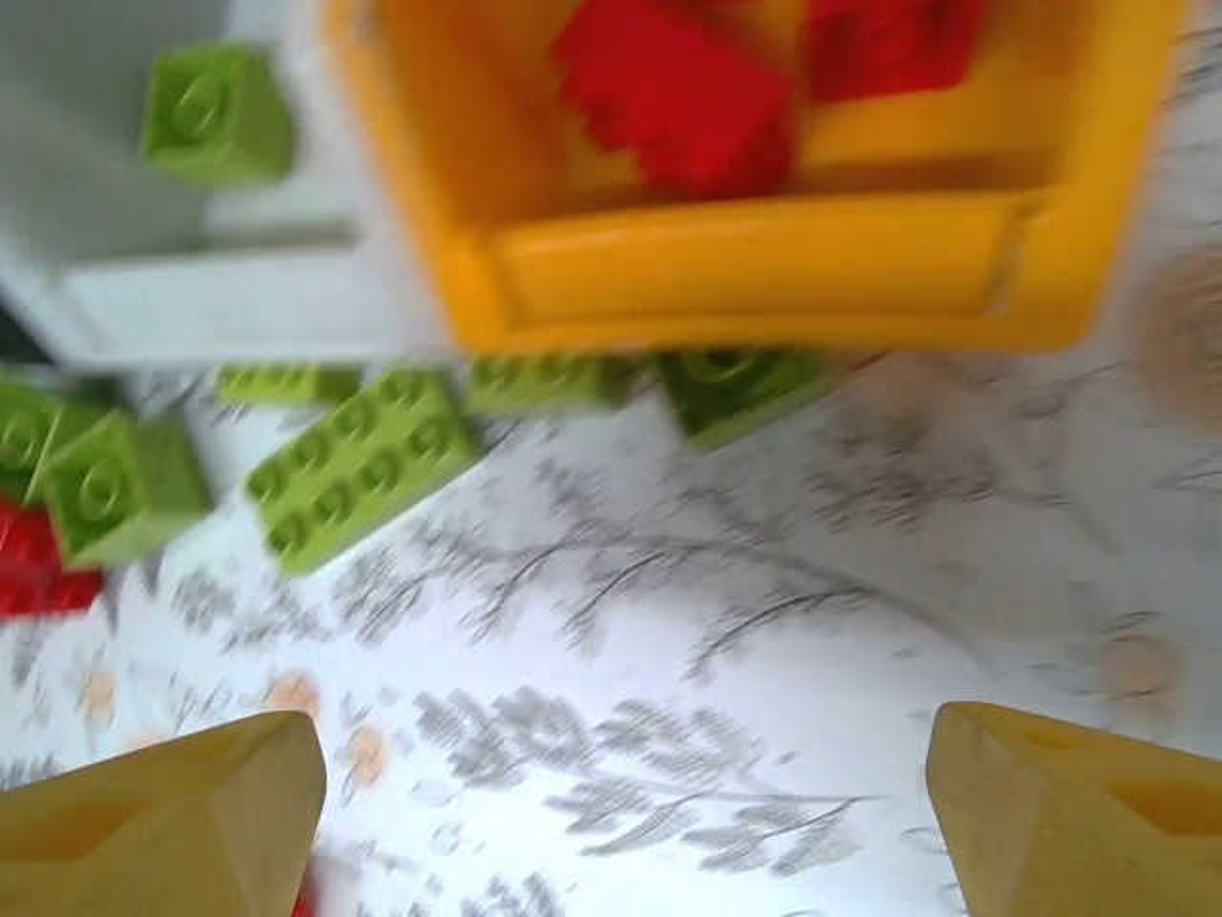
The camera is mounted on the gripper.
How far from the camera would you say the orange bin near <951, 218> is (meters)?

about 0.118 meters

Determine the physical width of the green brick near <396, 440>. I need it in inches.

about 1.3 inches

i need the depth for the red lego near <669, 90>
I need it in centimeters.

about 14.6 centimeters

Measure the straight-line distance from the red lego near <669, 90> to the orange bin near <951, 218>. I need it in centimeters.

about 6.1 centimeters

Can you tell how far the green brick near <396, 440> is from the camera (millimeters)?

about 188 millimeters

